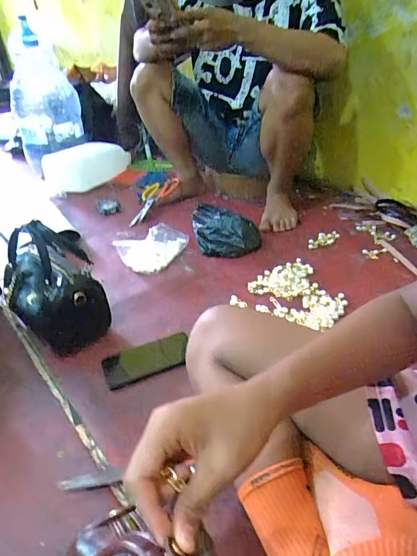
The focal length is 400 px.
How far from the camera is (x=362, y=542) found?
386 millimetres

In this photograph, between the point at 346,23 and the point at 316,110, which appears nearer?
the point at 346,23

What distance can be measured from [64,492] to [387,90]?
4.251 feet

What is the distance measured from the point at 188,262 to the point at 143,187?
2.119 ft

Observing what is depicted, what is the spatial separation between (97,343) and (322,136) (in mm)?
984

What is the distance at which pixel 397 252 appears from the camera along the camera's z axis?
1064 mm

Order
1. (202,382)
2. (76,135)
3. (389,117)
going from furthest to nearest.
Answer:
(76,135)
(389,117)
(202,382)

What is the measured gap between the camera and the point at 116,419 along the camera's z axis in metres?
0.649

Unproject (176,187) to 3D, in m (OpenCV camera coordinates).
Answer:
(-0.114, -0.326, 1.422)

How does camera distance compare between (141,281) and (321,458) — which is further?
(141,281)

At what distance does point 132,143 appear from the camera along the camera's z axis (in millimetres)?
2218

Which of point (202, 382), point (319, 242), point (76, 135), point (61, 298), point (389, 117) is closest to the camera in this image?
point (202, 382)

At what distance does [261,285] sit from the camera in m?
0.933

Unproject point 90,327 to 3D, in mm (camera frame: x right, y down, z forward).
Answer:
(-230, 96, 777)

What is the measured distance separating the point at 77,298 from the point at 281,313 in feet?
1.345

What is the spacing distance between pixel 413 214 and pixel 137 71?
3.077ft

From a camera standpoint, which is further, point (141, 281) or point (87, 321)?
point (141, 281)

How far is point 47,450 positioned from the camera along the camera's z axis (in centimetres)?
60.8

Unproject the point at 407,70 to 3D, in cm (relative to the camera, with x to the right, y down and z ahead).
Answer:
(58.8, -61.2, 117.1)

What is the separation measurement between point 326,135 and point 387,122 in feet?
0.608

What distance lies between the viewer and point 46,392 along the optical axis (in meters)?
0.706

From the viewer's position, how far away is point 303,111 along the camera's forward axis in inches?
45.30

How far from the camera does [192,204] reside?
4.744ft
